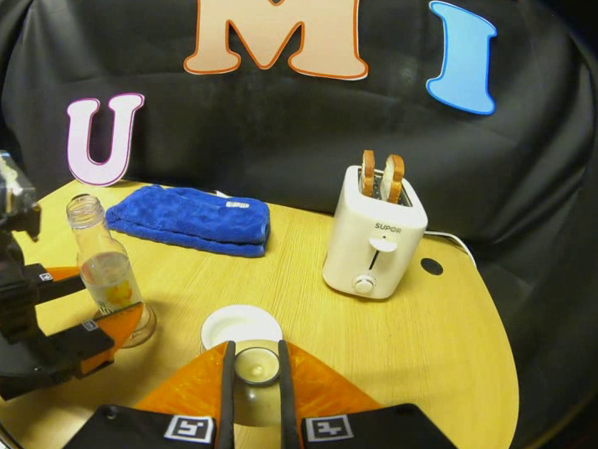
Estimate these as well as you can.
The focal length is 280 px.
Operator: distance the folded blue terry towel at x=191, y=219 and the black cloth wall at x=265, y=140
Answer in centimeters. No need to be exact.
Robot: It comes to 27 centimeters.
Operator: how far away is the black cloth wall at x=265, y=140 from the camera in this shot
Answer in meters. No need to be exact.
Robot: That's 0.59 meters.
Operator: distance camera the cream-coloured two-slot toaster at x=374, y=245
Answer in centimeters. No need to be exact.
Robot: 35 centimeters from the camera.
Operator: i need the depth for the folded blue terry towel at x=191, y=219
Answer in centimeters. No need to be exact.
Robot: Roughly 50 centimeters from the viewpoint.
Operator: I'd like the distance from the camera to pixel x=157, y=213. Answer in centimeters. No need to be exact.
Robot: Maybe 51 centimeters.
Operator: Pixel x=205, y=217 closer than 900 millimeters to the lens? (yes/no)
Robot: yes
